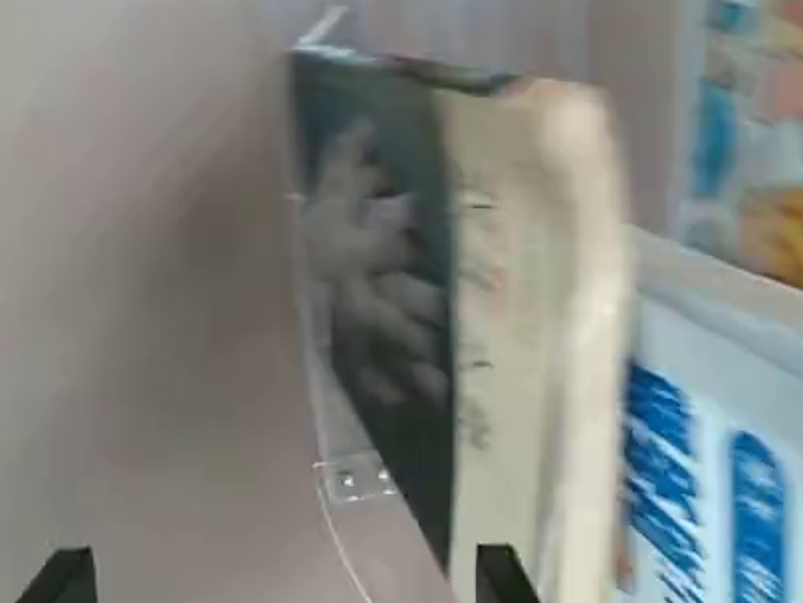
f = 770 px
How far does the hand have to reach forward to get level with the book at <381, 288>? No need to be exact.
5 inches
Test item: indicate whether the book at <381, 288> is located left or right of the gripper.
right
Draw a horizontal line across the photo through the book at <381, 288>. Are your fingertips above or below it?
below
